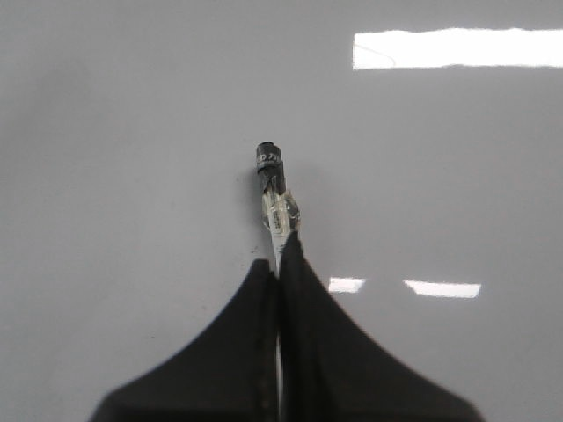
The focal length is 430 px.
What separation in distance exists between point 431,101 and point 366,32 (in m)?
0.087

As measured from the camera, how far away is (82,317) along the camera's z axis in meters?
0.334

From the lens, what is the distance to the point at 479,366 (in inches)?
12.54

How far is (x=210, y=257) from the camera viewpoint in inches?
13.53

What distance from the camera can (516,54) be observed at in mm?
384

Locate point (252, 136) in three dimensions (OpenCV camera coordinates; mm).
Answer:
(-26, -47, 370)

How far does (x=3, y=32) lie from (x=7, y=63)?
0.033 m

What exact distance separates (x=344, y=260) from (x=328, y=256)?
0.51 inches

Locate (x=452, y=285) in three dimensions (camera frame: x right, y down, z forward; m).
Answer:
(0.131, 0.072, 0.334)

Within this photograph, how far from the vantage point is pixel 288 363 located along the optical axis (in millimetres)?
94

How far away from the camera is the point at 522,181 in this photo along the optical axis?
0.354 m

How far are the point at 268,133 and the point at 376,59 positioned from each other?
119 millimetres

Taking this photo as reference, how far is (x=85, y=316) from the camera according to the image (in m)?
0.334

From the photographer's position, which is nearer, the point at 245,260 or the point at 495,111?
the point at 245,260

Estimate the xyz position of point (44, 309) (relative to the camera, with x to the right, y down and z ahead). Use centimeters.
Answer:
(-18.3, 9.1, 33.6)

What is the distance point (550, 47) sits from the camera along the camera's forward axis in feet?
1.263

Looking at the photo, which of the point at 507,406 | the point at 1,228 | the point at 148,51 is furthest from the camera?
the point at 148,51

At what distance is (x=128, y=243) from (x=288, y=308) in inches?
10.84

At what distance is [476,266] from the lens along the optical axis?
1.106 ft

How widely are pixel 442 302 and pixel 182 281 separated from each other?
0.201 metres

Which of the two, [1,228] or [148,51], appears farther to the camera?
[148,51]

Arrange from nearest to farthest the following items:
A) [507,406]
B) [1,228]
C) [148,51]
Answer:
[507,406], [1,228], [148,51]

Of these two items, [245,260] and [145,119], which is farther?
[145,119]
